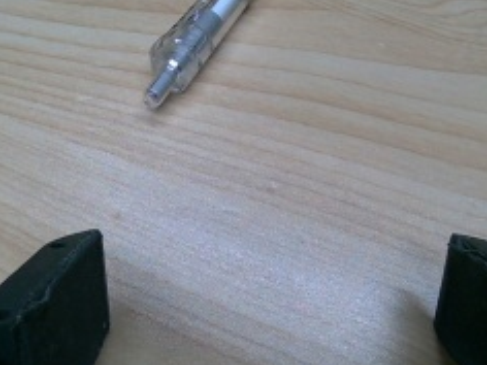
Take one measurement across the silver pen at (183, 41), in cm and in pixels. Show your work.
True size ≈ 1.4 cm
Endpoints: (169, 30), (207, 59)
Size in pixels = √((207 - 169)² + (59 - 30)²) = 48 px
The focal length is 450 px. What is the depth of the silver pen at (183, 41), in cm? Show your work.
Depth = focal length · true size / size in pixels = 450 · 1.4 / 48 = 13.1 cm
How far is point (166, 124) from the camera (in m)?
0.13
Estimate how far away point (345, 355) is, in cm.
9.9
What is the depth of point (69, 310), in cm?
7.2
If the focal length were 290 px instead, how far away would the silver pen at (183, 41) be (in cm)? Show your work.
Depth = focal length · true size / size in pixels = 290 · 1.4 / 48 = 8.5 cm
